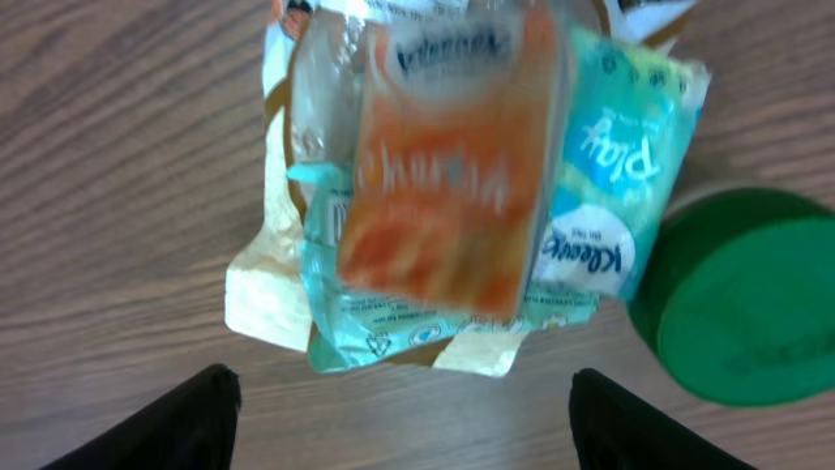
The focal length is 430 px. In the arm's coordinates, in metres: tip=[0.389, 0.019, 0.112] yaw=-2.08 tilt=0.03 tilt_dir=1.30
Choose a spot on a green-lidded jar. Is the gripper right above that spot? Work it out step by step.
Green-lidded jar: pixel (732, 307)
Spot straight below the gripper: (422, 202)
Error right in the image ≈ 0.090 m
Error up in the image ≈ 0.001 m
Image right, in the arm's axes = (cos(yaw), sin(yaw)) = (cos(-2.08), sin(-2.08)) = (-0.487, -0.873)
Image up, in the arm's axes = (-sin(yaw), cos(yaw)) = (0.873, -0.487)
Move = error right * image right + error up * image up = 0.090 * (-0.487, -0.873) + 0.001 * (0.873, -0.487) = (-0.043, -0.079) m
Goal = tip + move = (0.389, 0.019) + (-0.043, -0.079) = (0.346, -0.060) m
Length of the move = sqrt((-0.043)^2 + (-0.079)^2) = 0.090 m
Lined up (within 0.02 m)? 0.090 >= 0.02, so no
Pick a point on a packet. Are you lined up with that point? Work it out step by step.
Packet: pixel (639, 92)
Spot straight below the gripper: (422, 202)
Error right in the image ≈ 0.062 m
Error up in the image ≈ 0.057 m
Image right, in the arm's axes = (cos(yaw), sin(yaw)) = (cos(-2.08), sin(-2.08)) = (-0.487, -0.873)
Image up, in the arm's axes = (-sin(yaw), cos(yaw)) = (0.873, -0.487)
Move = error right * image right + error up * image up = 0.062 * (-0.487, -0.873) + 0.057 * (0.873, -0.487) = (0.020, -0.082) m
Goal = tip + move = (0.389, 0.019) + (0.020, -0.082) = (0.409, -0.063) m
Length of the move = sqrt(0.020^2 + (-0.082)^2) = 0.084 m
Lined up (within 0.02 m)? 0.084 >= 0.02, so no
